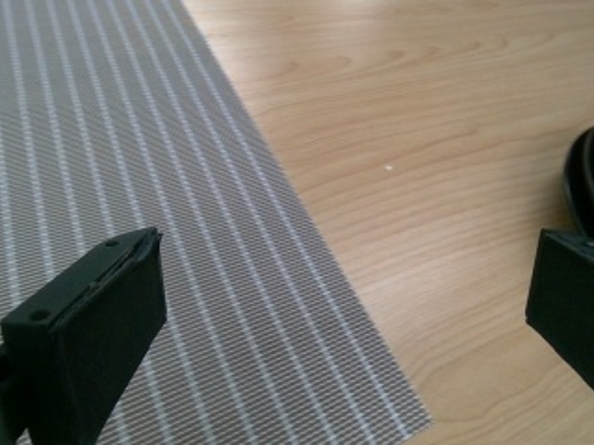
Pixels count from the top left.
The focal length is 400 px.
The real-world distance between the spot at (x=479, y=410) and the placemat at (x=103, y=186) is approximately 19.2 cm.
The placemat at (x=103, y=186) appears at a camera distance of 19.4 cm.
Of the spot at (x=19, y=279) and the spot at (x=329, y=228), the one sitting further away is the spot at (x=329, y=228).
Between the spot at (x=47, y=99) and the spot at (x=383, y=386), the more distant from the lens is the spot at (x=47, y=99).
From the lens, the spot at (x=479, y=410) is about 15.7 cm away.
